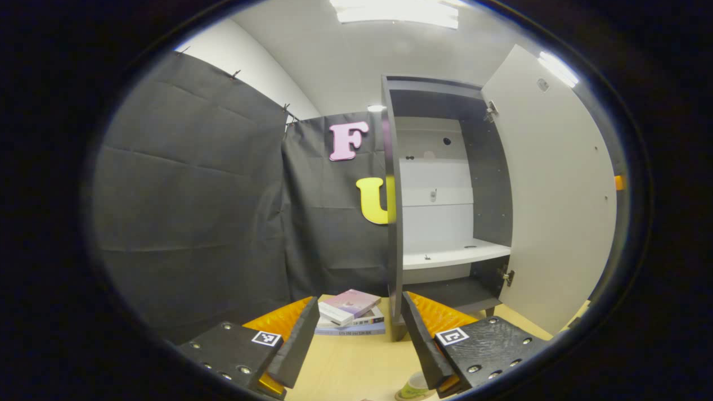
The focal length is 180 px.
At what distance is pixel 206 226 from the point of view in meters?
0.586

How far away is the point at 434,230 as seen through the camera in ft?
2.324

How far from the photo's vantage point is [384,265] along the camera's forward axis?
993 mm

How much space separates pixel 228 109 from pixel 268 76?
1.421 meters

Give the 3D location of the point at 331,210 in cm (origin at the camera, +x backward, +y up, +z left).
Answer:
(-112.9, -7.3, 16.0)

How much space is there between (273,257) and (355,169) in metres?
0.850

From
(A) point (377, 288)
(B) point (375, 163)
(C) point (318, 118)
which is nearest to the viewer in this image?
(A) point (377, 288)

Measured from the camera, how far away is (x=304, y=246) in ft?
3.551

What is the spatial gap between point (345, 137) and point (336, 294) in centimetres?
126.1

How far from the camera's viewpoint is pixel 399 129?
2.509ft

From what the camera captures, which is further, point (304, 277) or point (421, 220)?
point (304, 277)

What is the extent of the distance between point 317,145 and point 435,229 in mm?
1059

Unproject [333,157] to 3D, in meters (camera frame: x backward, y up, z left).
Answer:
(-1.271, 0.359, 0.168)

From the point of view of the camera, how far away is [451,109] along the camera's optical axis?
0.605 metres

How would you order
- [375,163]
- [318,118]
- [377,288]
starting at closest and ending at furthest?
[377,288] → [375,163] → [318,118]

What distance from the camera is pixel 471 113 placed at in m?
0.577

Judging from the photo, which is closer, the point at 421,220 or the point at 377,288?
the point at 421,220

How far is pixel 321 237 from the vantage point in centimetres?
108.8

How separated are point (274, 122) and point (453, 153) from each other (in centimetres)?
124.8

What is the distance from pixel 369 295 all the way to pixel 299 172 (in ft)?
3.198

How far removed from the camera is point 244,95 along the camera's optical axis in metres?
0.806

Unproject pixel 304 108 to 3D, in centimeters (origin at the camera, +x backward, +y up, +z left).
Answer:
(-255.1, 175.2, 86.9)

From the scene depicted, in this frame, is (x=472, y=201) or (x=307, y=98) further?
(x=307, y=98)
